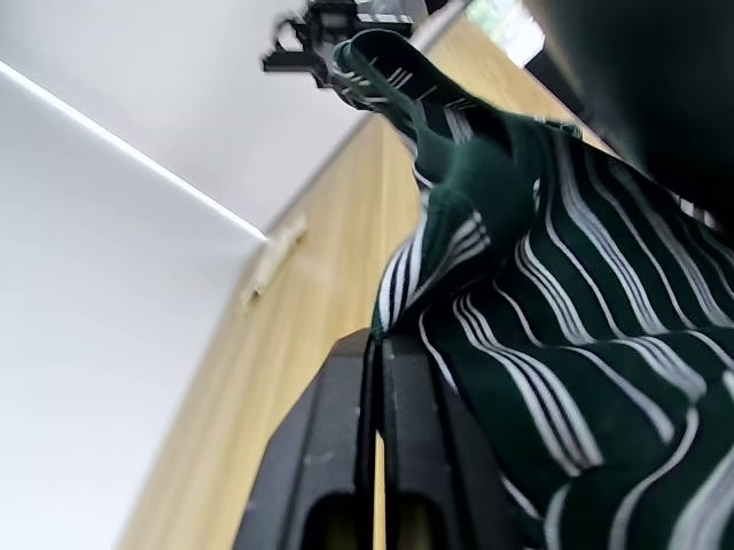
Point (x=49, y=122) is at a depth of 892mm.
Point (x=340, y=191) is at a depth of 818mm.
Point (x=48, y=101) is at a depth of 908mm.
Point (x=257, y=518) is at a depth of 49mm.
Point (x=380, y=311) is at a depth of 87mm.
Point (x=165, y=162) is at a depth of 1082mm.
